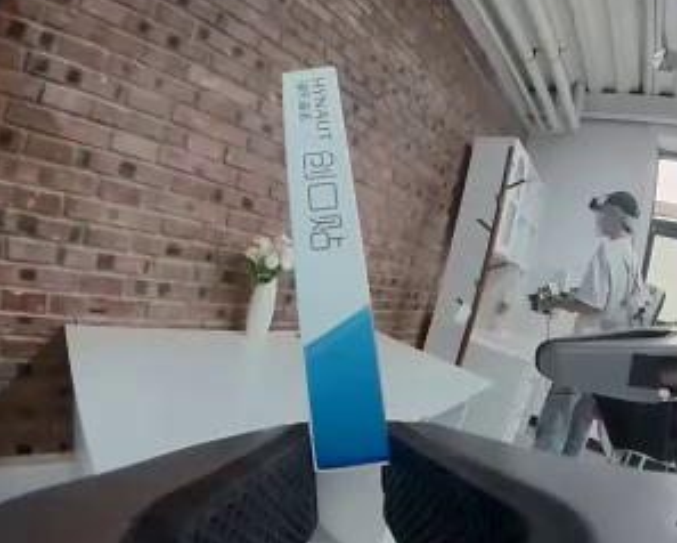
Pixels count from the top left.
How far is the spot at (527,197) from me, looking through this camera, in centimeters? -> 162.6 centimeters.
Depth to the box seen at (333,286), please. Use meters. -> 0.096 meters.
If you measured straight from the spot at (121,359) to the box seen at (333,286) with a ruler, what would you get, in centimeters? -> 54.1 centimeters.
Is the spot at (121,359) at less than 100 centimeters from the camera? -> Yep.
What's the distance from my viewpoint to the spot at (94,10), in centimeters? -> 43.1 centimeters.
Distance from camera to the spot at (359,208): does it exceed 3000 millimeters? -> Nope.
